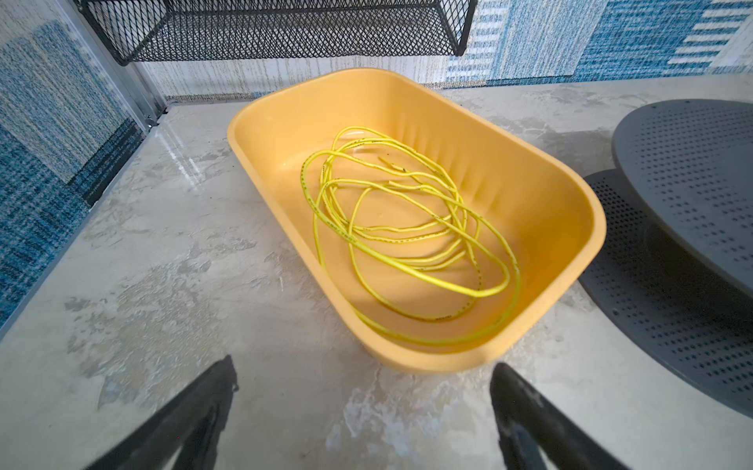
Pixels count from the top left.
Which horizontal direction in the frame should the gripper slide to get away from the yellow bin at column 529, row 194?
left

Relative to the black perforated spool at column 633, row 288, where is the yellow bin at column 529, row 194 along the camera's left/right, up/down and forward/back axes? Measure in mm. Roughly is fine. Count right and up and forward as positive.
(-73, 61, 0)

